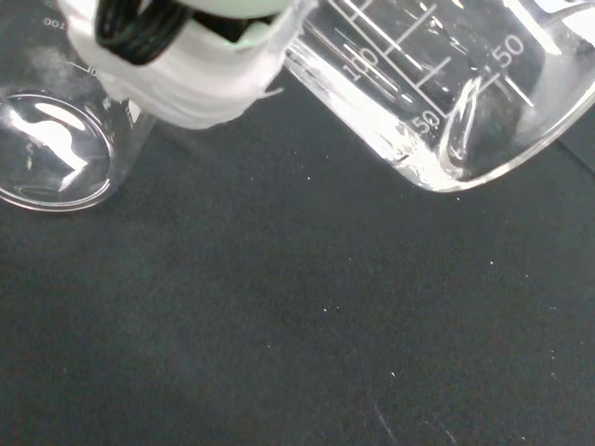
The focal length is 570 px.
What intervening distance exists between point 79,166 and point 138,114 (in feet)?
0.100

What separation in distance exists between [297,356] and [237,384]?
3.0cm

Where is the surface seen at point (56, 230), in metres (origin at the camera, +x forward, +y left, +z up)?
(0.206, 0.087, -0.003)

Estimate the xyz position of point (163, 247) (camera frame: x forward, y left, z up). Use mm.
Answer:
(225, 54, -9)

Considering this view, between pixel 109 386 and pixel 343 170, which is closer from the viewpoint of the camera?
pixel 109 386

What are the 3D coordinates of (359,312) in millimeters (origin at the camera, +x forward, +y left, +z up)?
(261, -27, -41)

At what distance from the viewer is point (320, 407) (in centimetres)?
22.4

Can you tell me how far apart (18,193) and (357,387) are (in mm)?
151

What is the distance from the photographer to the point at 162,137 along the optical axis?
10.02 inches

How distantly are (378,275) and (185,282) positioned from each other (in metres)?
0.102

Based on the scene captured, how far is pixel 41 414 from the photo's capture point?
0.172 metres

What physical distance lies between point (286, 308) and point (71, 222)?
0.301ft

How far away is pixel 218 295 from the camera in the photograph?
0.742 feet

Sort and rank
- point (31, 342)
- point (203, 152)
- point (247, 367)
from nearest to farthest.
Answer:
point (31, 342)
point (247, 367)
point (203, 152)

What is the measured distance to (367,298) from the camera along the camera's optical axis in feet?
0.879

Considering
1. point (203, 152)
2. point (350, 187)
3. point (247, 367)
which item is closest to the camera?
point (247, 367)

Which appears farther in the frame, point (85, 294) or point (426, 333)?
point (426, 333)

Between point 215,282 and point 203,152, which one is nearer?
point 215,282

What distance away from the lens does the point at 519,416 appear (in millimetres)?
279

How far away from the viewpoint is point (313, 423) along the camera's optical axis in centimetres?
21.9

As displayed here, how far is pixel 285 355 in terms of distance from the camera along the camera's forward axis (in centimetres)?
22.8

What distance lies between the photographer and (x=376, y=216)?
30.4 cm

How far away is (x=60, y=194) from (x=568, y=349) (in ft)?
0.928
